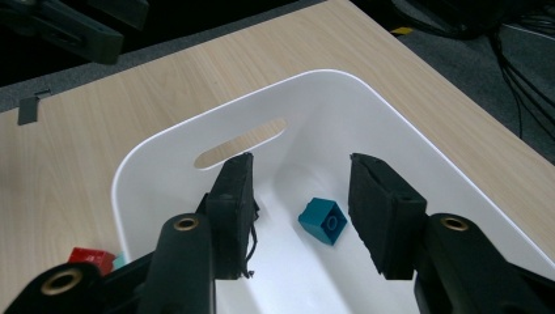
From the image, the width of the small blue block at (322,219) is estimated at 4.1 centimetres.
